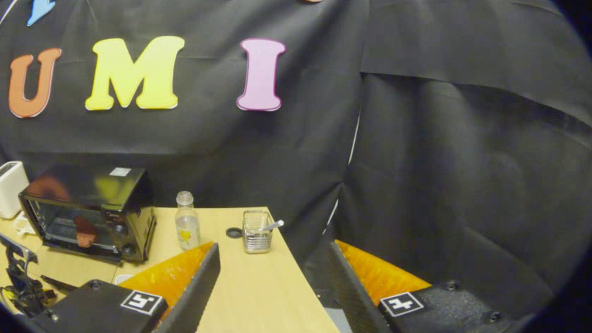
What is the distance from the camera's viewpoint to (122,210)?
1.142ft

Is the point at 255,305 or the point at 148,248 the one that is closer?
the point at 255,305

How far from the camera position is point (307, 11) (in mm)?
681

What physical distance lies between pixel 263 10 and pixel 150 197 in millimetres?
823

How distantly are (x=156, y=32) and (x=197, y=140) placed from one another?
478 mm

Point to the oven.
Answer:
(91, 210)

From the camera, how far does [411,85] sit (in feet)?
2.054

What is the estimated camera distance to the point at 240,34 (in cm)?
64.1

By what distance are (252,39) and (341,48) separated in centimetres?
35.4

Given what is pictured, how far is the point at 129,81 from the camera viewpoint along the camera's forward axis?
0.556m

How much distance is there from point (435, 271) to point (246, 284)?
580mm

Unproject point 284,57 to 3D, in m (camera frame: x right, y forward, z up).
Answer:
(-0.031, 0.715, 0.438)

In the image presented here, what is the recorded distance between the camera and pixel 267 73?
71.4cm

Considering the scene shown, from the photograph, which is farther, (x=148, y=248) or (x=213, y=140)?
(x=213, y=140)

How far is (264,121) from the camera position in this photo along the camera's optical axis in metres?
0.789

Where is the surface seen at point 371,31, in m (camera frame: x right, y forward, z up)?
(0.329, 0.731, 0.616)

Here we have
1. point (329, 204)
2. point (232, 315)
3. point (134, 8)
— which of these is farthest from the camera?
point (329, 204)

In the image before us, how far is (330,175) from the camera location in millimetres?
962
